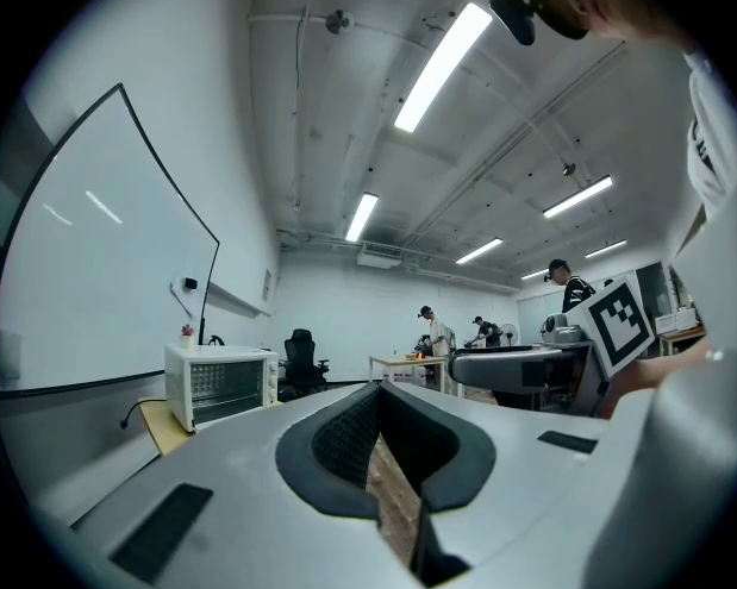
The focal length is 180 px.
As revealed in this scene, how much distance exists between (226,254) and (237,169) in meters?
0.819

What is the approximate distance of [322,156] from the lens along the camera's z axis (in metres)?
1.958

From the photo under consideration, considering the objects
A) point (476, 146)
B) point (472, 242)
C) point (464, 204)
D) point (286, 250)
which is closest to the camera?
point (476, 146)

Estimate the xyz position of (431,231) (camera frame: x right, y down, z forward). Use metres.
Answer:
(1.482, -1.498, 3.982)

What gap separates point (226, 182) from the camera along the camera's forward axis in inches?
46.87

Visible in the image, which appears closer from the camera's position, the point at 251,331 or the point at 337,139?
the point at 337,139

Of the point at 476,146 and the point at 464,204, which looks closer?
the point at 476,146

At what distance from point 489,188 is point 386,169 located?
6.207ft

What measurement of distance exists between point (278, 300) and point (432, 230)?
12.467ft

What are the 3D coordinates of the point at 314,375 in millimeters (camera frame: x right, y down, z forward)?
(-835, 1255, 2600)

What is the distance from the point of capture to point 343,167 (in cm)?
212.9

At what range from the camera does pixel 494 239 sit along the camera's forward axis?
2.812 m

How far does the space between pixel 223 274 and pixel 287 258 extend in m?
2.525

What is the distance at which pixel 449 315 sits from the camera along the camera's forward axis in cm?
485.7

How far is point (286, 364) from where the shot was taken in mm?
2151

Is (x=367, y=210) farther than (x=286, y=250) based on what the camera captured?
No

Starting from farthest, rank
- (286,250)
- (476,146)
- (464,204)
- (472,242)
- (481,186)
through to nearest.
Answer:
(472,242), (286,250), (464,204), (481,186), (476,146)

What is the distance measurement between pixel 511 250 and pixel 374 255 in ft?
13.740

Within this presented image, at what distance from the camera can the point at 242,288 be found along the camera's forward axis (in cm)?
194.0

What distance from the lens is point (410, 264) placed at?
164.80 inches

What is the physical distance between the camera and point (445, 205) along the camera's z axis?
2.819m

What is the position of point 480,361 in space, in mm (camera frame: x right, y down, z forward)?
(89, 53, 124)

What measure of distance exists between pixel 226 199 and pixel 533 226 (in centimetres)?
566.4
